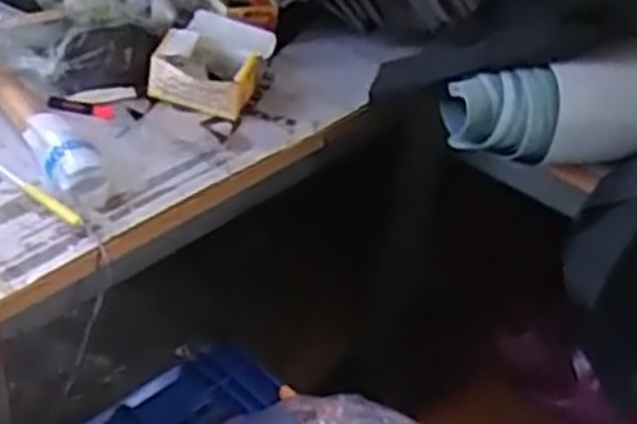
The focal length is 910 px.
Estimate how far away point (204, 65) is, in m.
0.933
